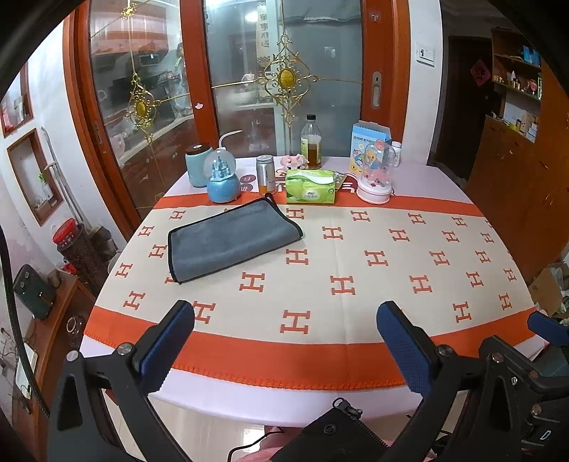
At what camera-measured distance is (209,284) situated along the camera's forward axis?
42.0cm

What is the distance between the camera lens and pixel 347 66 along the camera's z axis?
0.621m

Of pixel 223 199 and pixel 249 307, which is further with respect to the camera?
pixel 223 199

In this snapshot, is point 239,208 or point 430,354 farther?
point 239,208

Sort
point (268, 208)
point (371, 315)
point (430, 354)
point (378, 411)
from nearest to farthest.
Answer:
point (430, 354), point (378, 411), point (371, 315), point (268, 208)

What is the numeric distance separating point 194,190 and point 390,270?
64.8 cm

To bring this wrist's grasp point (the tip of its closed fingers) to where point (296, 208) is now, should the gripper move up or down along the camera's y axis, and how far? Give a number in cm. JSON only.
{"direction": "up", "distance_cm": 12.2}

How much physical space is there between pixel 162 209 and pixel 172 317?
660 mm

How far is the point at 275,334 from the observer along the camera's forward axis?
341mm

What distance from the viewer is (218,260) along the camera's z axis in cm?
43.9

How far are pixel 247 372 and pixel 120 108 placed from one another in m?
1.264

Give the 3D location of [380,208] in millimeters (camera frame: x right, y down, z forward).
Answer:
(280, -94, 580)

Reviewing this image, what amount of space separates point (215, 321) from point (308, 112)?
82.0 cm

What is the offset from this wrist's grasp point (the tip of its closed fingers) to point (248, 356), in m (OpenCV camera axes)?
(-0.055, 0.151, 0.182)

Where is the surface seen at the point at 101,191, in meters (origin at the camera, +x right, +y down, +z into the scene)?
(-1.135, -0.309, 0.990)

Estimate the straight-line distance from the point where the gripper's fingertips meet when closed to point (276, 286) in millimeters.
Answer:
287

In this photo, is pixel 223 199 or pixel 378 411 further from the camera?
pixel 223 199

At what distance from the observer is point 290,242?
1.622ft

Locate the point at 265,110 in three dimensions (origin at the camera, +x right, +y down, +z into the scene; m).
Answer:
(-0.074, -0.537, 0.784)

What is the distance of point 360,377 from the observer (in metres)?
0.274

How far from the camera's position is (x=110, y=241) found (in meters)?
1.279

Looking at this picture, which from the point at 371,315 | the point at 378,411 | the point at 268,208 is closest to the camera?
the point at 378,411

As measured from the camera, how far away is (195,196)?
674mm

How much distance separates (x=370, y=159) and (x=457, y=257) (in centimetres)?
36.0

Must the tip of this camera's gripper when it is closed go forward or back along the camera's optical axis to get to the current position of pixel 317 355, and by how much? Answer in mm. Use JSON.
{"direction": "forward", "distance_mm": 179}

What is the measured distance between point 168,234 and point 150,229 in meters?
0.128

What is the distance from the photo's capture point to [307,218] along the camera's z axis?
558 mm
